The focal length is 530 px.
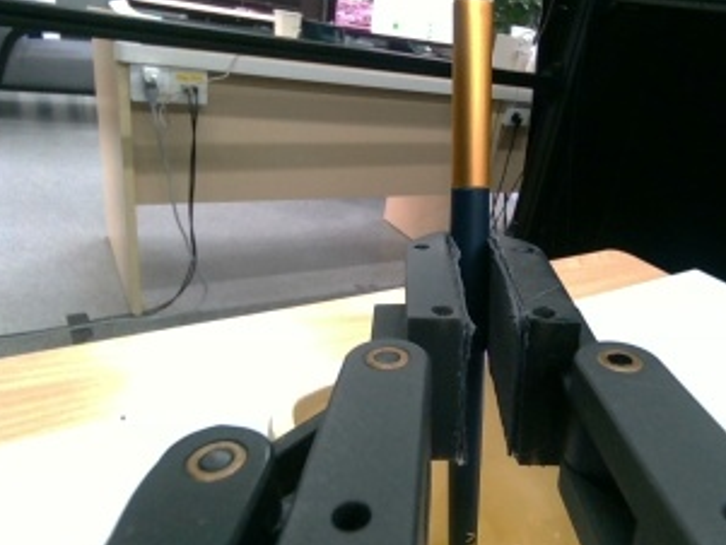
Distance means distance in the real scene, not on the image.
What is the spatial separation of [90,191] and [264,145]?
1.20 meters

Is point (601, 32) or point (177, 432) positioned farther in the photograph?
point (601, 32)

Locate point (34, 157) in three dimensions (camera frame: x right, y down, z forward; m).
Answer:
(-1.542, -0.543, 2.642)

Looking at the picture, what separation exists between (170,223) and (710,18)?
6.143ft

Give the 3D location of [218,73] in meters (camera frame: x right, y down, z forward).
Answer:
(-0.360, -0.502, 1.363)

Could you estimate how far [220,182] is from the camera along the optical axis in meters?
1.51

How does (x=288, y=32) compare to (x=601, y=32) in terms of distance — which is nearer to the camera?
(x=601, y=32)

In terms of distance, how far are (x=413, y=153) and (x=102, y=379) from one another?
1544 millimetres

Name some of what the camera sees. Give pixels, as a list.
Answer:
- brush (469, 131)

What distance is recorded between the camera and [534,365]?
7.8cm

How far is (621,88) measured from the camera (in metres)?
1.32

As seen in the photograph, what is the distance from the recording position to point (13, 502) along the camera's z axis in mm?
234

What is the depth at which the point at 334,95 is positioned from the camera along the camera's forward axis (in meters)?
1.54

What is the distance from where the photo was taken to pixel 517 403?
0.08m

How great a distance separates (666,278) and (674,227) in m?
0.83

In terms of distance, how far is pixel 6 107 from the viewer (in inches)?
132.46

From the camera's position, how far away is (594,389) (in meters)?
0.07

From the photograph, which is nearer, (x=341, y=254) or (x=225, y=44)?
(x=225, y=44)
